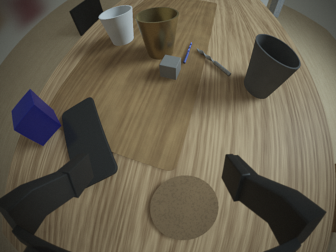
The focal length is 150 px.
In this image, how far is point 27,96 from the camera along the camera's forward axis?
0.576 ft

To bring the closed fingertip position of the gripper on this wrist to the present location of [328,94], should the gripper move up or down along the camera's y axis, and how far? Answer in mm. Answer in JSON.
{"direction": "up", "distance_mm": 402}

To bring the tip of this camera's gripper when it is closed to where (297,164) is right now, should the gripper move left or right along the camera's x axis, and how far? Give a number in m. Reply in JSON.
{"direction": "right", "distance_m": 0.238}

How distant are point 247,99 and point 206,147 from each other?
125mm

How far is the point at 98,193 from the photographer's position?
7.46 inches

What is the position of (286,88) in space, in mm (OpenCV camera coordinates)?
(265, -84, 258)

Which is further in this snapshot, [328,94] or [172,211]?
[328,94]

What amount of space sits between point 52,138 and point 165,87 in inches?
9.42

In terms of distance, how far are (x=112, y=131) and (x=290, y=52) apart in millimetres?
335

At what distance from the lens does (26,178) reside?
19.5cm

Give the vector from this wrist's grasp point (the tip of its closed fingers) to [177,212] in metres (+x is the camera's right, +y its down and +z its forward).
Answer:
(0.022, 0.080, 0.063)

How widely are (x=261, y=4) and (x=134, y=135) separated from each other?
927mm

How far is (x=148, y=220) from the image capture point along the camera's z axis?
0.174 metres

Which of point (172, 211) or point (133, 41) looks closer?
point (172, 211)

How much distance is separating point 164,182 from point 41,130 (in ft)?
0.760

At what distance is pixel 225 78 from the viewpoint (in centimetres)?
26.8

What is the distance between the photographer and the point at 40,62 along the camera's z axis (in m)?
1.389

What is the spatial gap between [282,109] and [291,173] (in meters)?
0.126

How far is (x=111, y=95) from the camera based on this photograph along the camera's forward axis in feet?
0.850

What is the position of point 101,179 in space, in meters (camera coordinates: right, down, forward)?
(-0.095, 0.075, 0.191)

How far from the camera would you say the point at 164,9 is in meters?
0.238

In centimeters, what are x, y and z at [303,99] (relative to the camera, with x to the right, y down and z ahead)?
(31.6, -6.2, 24.5)

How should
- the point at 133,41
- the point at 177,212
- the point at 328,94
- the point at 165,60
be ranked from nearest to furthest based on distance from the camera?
the point at 177,212 < the point at 165,60 < the point at 133,41 < the point at 328,94

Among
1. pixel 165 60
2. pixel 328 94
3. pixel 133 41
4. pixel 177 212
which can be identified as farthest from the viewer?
pixel 328 94

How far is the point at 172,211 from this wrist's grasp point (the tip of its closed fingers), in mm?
103

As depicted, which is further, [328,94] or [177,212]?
[328,94]

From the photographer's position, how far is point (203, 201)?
7.03 inches
